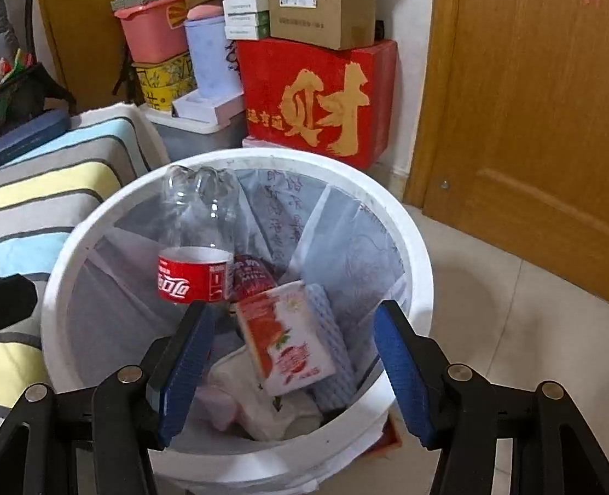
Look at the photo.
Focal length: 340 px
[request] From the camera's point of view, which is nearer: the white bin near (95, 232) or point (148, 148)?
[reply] the white bin near (95, 232)
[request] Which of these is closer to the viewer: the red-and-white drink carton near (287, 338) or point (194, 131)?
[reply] the red-and-white drink carton near (287, 338)
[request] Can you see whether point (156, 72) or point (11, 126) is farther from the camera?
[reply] point (156, 72)
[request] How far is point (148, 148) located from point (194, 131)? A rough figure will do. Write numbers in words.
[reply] fifty-five centimetres
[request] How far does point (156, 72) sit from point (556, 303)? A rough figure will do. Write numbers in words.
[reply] one hundred thirty-six centimetres
